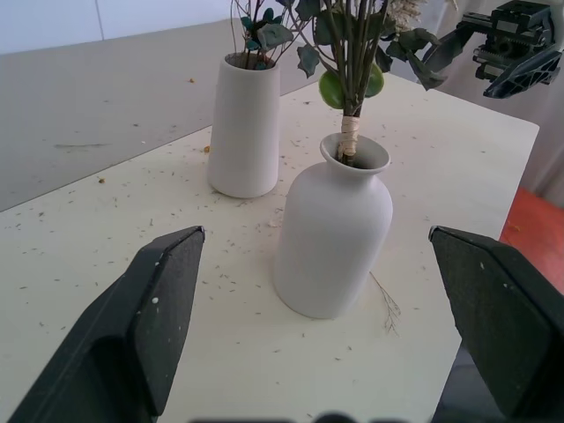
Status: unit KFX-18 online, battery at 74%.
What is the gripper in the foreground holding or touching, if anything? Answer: The gripper's jaws are open and it isn't holding anything.
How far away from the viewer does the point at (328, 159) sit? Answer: 21.5 centimetres
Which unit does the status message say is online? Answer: KFX-18
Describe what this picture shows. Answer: Two white vases with stems and leaves stand on a pale table scattered with small bits of debris, with dark gripper fingers open in the foreground and another dark gripper-like device at the upper right.
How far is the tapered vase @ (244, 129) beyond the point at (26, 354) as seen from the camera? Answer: 9.7 centimetres
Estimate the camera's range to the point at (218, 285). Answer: 29.3 centimetres
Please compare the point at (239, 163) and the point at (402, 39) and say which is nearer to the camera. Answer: The point at (402, 39)
